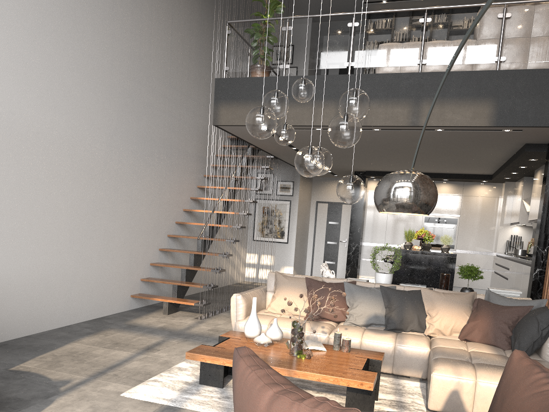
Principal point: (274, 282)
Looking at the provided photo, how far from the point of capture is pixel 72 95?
541 centimetres

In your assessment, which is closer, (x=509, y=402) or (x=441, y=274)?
(x=509, y=402)

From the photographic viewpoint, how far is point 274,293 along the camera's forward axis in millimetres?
5460

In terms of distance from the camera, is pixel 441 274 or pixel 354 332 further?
pixel 441 274

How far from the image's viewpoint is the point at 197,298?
8.33 metres

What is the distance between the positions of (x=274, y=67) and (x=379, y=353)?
400 centimetres

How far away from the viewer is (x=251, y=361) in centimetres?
179

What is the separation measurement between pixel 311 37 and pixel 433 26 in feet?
4.71

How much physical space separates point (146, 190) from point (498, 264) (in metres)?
6.58

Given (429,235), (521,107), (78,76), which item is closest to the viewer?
(521,107)

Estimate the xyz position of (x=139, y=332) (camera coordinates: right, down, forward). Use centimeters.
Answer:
(-161, 60, 561)

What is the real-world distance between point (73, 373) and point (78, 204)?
8.04 ft

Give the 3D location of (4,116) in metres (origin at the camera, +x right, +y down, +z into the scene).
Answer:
(-2.64, -1.62, 4.58)

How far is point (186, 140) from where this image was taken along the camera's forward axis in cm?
796

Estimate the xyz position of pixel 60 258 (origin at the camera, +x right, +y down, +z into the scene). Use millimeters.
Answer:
(-2501, -282, 5494)

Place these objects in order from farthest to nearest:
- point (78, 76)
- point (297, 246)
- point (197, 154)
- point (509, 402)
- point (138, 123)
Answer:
point (297, 246), point (197, 154), point (138, 123), point (78, 76), point (509, 402)

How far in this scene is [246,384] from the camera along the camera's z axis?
1694mm

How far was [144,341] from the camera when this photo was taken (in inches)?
206

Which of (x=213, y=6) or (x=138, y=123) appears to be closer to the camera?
(x=138, y=123)

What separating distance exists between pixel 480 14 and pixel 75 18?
16.6ft

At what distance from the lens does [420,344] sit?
14.7 ft

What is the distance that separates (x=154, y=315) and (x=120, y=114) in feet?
9.04

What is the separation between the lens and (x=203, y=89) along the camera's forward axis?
329 inches
